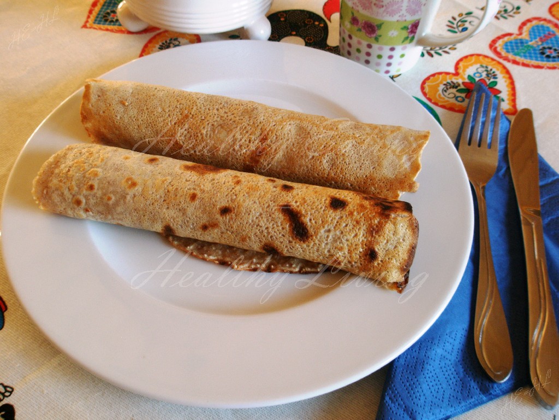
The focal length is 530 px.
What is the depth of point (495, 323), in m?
0.283
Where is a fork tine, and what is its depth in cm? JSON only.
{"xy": [467, 122], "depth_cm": 36.4}
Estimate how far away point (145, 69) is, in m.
0.374
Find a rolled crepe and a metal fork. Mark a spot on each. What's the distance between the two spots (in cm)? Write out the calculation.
Rolled crepe: at (231, 208), depth ≈ 28.9 cm
Metal fork: at (487, 281), depth ≈ 29.6 cm
Offset in the image plane ≈ 14.7 cm
Depth offset = 29.6 − 28.9 = 0.7 cm
Straight-line distance = √(offset in the image plane² + depth offset²) = √(14.7² + 0.7²) = 14.7 cm
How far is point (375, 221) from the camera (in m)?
0.278
